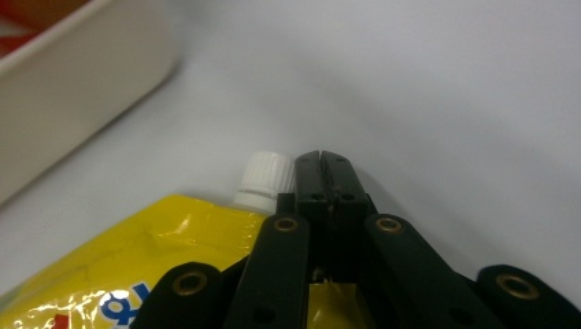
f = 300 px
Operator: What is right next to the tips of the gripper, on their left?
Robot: A white ridged cap
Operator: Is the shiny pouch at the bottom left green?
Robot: No, it's yellow
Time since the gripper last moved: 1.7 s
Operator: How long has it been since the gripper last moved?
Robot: It has been 1.7 s since the gripper last moved.
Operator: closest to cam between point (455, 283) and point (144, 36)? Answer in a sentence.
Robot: Depth-wise, of point (455, 283) and point (144, 36), the nearer is point (455, 283).
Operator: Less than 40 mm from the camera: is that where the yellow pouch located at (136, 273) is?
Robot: nope
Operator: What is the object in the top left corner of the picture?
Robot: A white tray or bin
